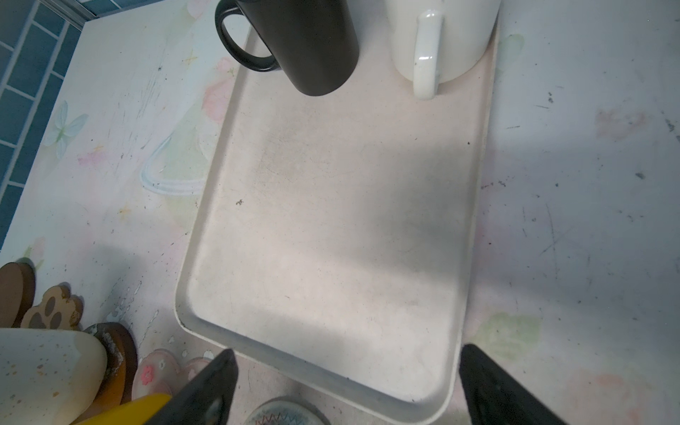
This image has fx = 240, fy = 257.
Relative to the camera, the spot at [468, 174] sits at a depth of 0.193 metres.
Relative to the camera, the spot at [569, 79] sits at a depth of 0.187 metres.
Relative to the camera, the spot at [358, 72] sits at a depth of 0.243 metres.
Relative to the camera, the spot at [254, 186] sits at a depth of 0.256 metres.
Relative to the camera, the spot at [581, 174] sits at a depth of 0.173 metres.
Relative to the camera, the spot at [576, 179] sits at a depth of 0.173 metres.
